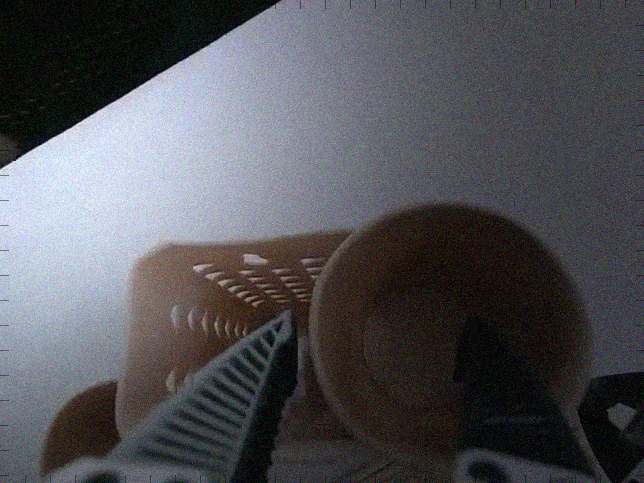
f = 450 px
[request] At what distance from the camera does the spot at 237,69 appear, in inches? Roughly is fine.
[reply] Approximately 14 inches.
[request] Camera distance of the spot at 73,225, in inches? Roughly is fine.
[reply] Approximately 14 inches.
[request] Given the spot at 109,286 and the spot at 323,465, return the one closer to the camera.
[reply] The spot at 323,465.
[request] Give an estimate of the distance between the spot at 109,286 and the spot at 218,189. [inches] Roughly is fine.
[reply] Approximately 4 inches.
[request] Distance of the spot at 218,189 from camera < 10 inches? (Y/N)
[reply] N.
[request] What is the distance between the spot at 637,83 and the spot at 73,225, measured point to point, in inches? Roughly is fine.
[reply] Approximately 17 inches.
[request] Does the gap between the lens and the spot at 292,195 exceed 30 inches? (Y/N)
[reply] N.
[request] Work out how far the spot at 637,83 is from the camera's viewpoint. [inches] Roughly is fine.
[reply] Approximately 13 inches.
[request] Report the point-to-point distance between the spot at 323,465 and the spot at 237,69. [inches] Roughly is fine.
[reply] Approximately 12 inches.
